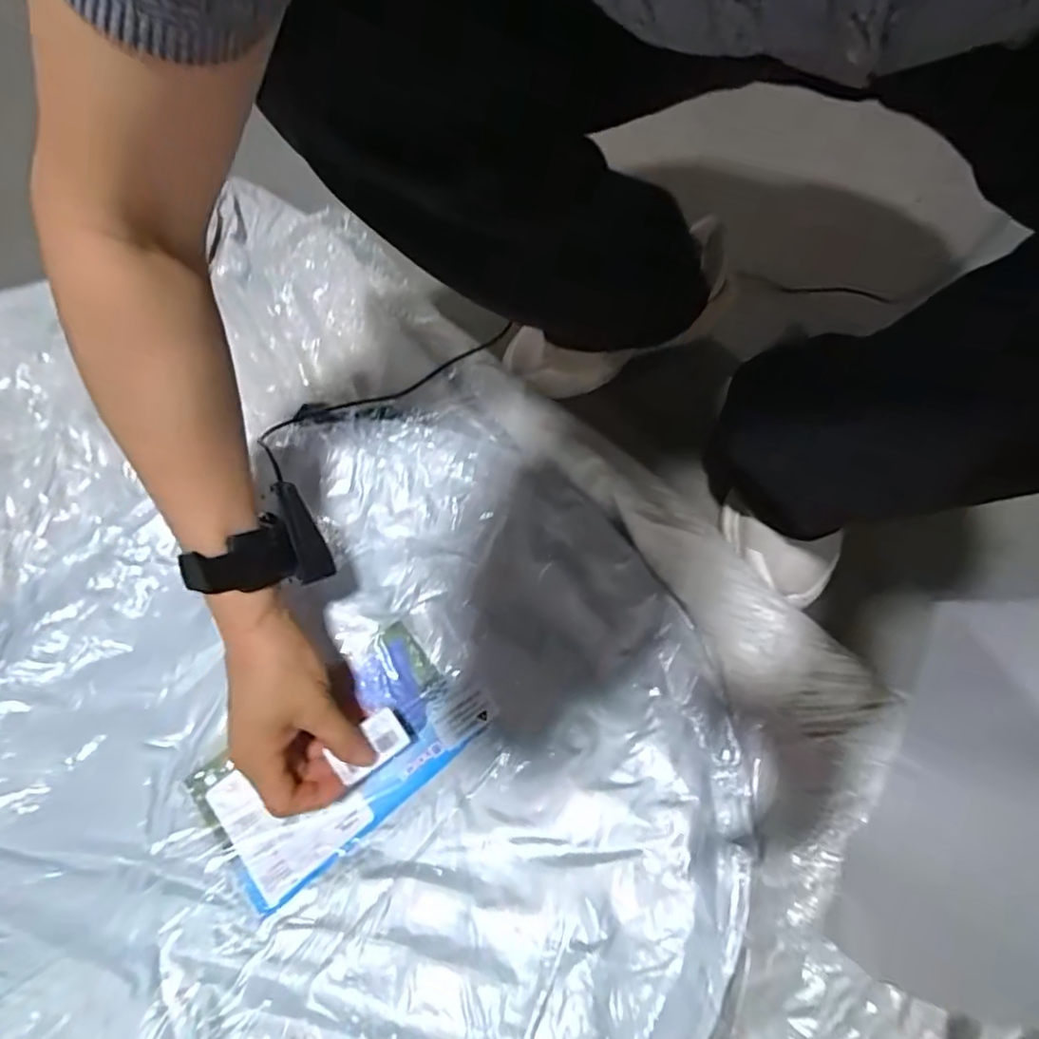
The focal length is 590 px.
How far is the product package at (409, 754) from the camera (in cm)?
42.4
